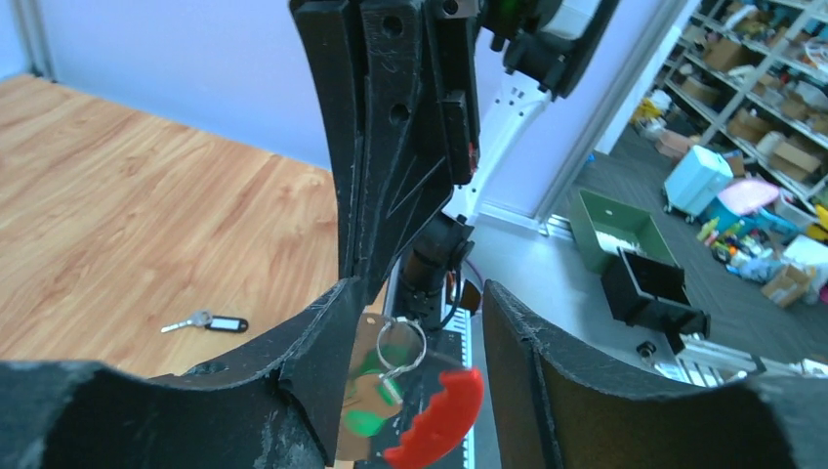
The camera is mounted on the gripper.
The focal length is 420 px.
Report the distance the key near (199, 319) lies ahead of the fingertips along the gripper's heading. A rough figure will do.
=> 15 centimetres
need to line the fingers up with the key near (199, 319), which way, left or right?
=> left
